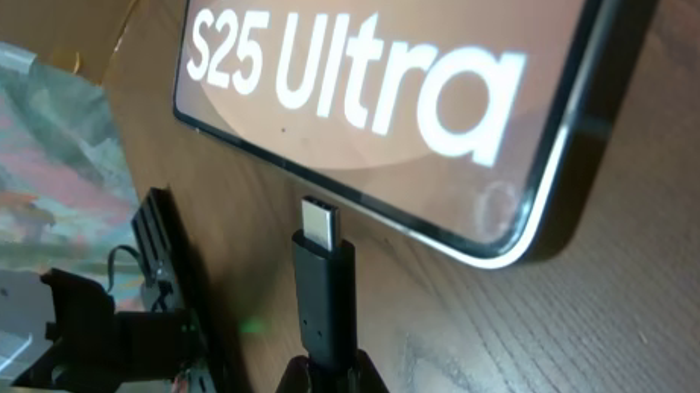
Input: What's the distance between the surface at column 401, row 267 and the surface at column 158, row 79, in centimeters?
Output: approximately 47.5 centimeters
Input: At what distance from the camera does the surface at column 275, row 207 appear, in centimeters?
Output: approximately 43.8 centimeters
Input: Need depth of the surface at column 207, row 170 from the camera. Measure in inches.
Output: approximately 20.7 inches
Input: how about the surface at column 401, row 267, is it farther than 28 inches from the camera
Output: no
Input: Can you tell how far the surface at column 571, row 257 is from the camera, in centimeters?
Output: approximately 26.7 centimeters
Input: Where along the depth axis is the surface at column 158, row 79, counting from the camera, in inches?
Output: approximately 25.6 inches
